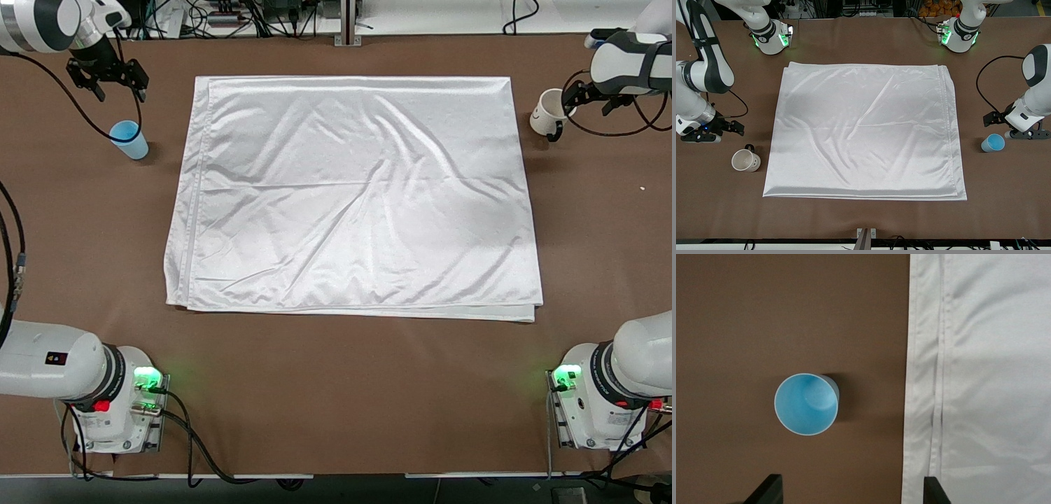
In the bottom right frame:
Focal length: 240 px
**Question:** lateral delta fingertips to the blue cup at x=805, y=403
Answer in millimeters. Answer in JSON. Use signs: + is right.
**Answer:** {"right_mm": -85}

**Question:** how to center the jaws on the layered cloth at x=991, y=387? left or right, up or down, how much
Answer in millimeters. Answer in JSON. Use signs: + is right and down.
**Answer:** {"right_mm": 192, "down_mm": -58}

**Question:** Along the gripper's forward direction, how far do the fingertips have left to the blue cup at x=805, y=403? Answer in millimeters. Answer in JSON.
**Answer:** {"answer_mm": 204}

